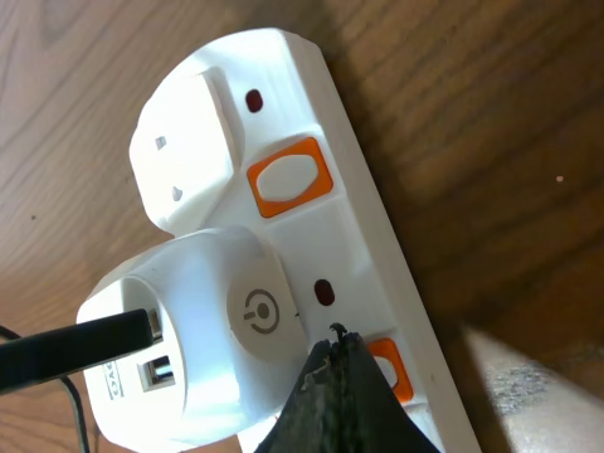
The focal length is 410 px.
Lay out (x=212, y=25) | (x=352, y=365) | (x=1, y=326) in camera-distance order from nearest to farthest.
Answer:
(x=352, y=365) < (x=212, y=25) < (x=1, y=326)

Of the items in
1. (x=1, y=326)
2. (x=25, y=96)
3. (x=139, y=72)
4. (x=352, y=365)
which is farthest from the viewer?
(x=1, y=326)

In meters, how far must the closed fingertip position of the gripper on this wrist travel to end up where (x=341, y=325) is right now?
0.013

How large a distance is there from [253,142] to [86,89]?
0.531ft

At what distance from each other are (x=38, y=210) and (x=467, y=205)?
286 mm

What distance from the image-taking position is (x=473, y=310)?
103 millimetres

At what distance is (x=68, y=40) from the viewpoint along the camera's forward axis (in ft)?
0.763

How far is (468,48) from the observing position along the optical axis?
9.8cm

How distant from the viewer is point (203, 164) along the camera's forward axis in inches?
4.72

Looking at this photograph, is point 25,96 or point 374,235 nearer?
point 374,235

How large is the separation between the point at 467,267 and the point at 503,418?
3.9cm

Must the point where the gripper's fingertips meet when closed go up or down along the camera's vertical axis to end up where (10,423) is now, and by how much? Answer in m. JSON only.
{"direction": "down", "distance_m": 0.138}

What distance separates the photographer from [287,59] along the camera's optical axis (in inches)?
4.27

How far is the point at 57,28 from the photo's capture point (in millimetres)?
240

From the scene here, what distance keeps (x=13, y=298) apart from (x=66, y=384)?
9.9cm

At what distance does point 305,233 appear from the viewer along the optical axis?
106 mm

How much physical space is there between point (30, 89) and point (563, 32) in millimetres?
303

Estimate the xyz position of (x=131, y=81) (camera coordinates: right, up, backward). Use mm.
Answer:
(-80, 69, -195)

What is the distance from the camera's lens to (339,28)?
0.396 ft

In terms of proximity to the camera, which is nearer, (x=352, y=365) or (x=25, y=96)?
(x=352, y=365)

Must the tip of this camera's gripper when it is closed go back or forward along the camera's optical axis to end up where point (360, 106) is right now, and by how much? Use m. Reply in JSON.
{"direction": "forward", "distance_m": 0.024}

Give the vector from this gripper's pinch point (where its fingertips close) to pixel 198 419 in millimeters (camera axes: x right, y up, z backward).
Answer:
(-26, -5, 10)

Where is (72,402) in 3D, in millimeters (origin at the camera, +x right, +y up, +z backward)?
(-152, -116, -276)

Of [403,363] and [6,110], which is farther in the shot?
[6,110]

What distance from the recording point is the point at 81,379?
266 mm

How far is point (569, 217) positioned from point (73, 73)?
250mm

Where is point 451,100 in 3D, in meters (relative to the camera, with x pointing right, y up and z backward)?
(0.038, 0.032, -0.102)
